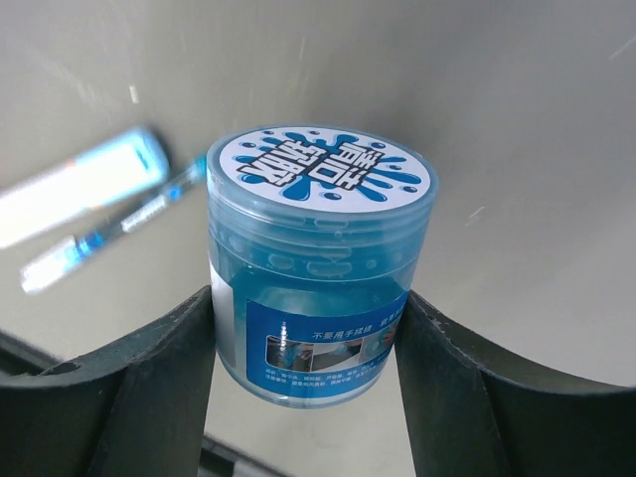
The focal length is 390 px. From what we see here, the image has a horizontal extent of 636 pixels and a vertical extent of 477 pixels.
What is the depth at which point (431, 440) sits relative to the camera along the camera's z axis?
97 mm

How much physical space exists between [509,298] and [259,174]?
169 millimetres

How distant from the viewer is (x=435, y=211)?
0.189 metres

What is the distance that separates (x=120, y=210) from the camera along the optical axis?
0.662 ft

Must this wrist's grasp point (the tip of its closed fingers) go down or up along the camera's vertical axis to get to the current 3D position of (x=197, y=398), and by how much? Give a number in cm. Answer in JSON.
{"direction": "down", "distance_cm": 2.4}

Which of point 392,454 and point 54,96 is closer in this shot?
point 54,96

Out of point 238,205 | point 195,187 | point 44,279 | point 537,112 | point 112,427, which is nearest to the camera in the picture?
point 112,427

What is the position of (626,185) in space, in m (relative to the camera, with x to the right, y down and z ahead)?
(0.140, -0.026, 0.175)

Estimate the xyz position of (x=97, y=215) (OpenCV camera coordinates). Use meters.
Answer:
(-0.117, -0.014, 0.205)

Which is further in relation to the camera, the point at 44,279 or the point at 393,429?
the point at 393,429

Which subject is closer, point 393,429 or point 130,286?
point 130,286

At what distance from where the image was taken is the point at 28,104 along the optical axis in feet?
0.602

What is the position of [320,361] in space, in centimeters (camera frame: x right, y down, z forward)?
(0.1, 3.2, 10.6)

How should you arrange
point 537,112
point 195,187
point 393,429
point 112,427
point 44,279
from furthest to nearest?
point 393,429
point 44,279
point 195,187
point 537,112
point 112,427

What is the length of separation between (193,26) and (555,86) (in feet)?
0.502

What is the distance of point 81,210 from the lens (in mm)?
195

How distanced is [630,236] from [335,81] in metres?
0.159

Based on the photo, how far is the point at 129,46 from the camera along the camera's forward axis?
0.168m

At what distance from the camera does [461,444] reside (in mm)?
77

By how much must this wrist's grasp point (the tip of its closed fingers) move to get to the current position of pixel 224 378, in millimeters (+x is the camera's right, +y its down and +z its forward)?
(-58, 70, 107)

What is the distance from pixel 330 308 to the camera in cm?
9.6

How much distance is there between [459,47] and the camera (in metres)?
0.157

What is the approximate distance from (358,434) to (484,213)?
0.177 metres

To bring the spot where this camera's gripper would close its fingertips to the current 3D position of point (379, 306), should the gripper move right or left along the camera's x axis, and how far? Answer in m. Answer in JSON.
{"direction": "right", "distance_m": 0.020}

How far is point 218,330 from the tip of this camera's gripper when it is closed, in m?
0.039

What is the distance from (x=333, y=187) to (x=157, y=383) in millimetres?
58

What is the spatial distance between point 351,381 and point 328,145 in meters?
0.071
